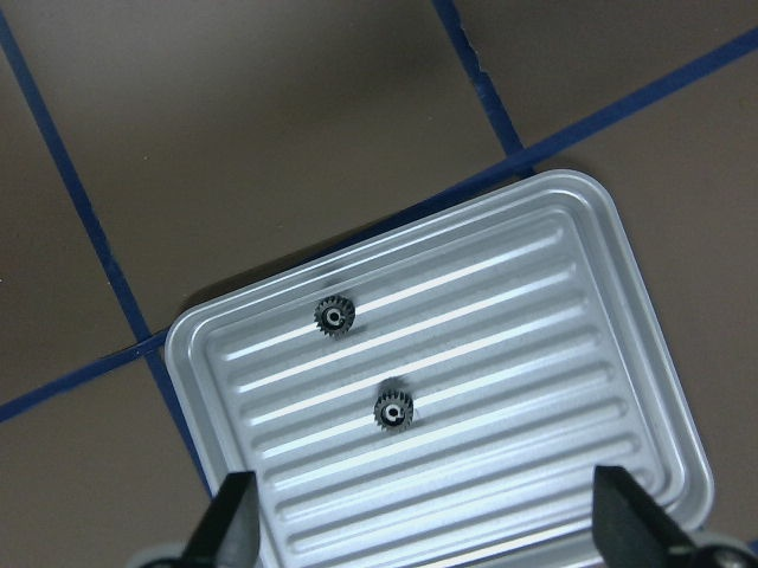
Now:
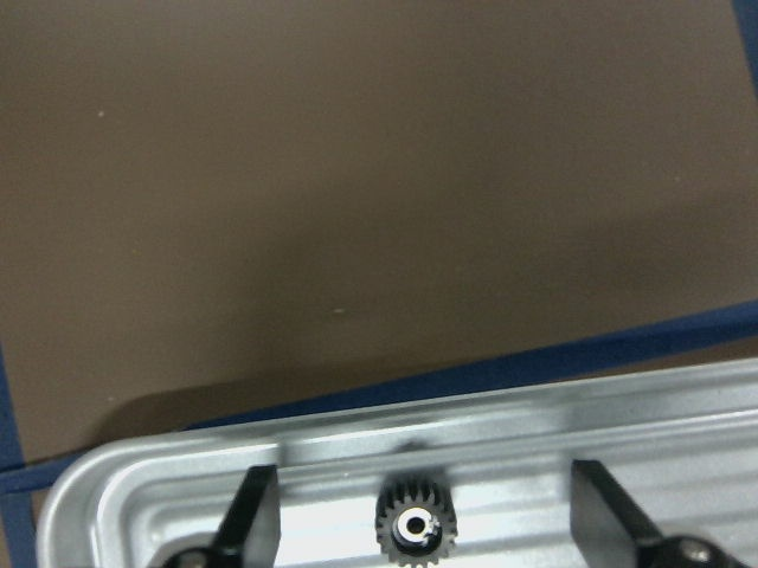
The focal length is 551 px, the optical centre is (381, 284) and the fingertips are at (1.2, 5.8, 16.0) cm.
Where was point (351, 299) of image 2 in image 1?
[284, 218]
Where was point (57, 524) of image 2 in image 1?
[173, 353]
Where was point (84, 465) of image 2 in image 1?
[179, 322]
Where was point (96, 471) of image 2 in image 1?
[185, 324]
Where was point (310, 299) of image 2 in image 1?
[265, 223]
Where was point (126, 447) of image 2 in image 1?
[196, 310]
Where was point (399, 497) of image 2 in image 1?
[326, 307]
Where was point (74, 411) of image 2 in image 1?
[169, 303]
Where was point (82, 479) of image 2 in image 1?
[180, 329]
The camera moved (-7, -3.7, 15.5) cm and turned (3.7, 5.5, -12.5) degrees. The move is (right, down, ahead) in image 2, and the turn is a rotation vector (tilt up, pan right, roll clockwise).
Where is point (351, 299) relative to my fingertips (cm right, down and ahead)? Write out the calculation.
Match in image 1: (284, 218)
Lens distortion: small
With the camera's turn undone = (284, 218) rotated by (-3.7, -5.5, 12.5) degrees = (243, 227)
Shift in x = 243 − 351 = -108 px
Pixels from centre = 243 − 381 = -138 px
Depth = (focal length × move right − pixels from centre × move ahead) / shift = (551 × (-7) − (-138) × 15.5) / (-108) = (-3857 − (-2139)) / (-108) = -1718 / (-108) = 15.9 cm
Right of the camera = (x − centre x) × depth / focal length = (351 − 381) × 15.9 / 551 = -0.9 cm
Down from the camera = (y − centre y) × depth / focal length = (299 − 284) × 15.9 / 551 = 0.4 cm
From the fingertips = (right, down, depth) − fingertips = (-0.9, 0.4, 15.9) − (1.2, 5.8, 16.0) = (-2.1, -5.4, -0.1) cm
Between the fingers? no
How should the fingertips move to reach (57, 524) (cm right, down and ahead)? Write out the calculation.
Match in image 1: (173, 353)
Lens distortion: small
With the camera's turn undone = (173, 353) rotated by (-3.7, -5.5, 12.5) degrees = (94, 338)
Shift in y = 338 − 524 = -186 px
Pixels from centre = 338 − 284 = 54 px
Depth = (focal length × move down − pixels from centre × move ahead) / shift = (551 × (-3.7) − 54 × 15.5) / (-186) = (-2038.7 − 837) / (-186) = -2875.7 / (-186) = 15.5 cm
Right of the camera = (x − centre x) × depth / focal length = (57 − 381) × 15.5 / 551 = -9.1 cm
Down from the camera = (y − centre y) × depth / focal length = (524 − 284) × 15.5 / 551 = 6.8 cm
From the fingertips = (right, down, depth) − fingertips = (-9.1, 6.8, 15.5) − (1.2, 5.8, 16.0) = (-10.3, 1.0, -0.5) cm
Between the fingers? no
